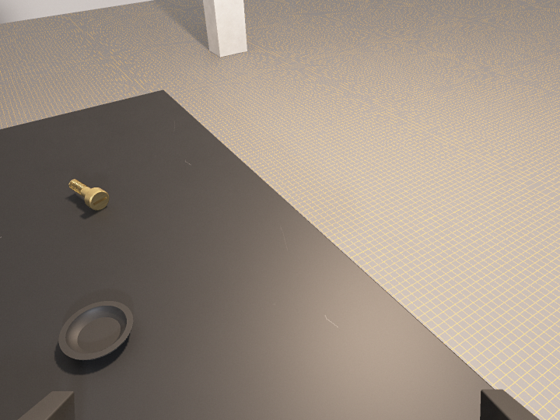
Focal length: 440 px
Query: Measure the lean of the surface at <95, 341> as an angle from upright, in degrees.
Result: Roughly 90°
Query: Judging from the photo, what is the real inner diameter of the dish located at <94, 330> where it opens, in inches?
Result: Roughly 1.8 inches
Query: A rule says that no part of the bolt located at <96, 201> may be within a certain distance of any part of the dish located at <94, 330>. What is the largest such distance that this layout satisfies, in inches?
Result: Roughly 5.4 inches
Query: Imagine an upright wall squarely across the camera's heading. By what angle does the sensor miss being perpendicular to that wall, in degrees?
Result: Roughly 53°
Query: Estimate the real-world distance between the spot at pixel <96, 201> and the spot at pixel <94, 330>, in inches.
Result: Roughly 6.5 inches
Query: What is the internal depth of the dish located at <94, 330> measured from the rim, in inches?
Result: Roughly 0.3 inches
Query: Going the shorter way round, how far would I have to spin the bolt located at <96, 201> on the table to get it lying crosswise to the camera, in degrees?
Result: Roughly 39°
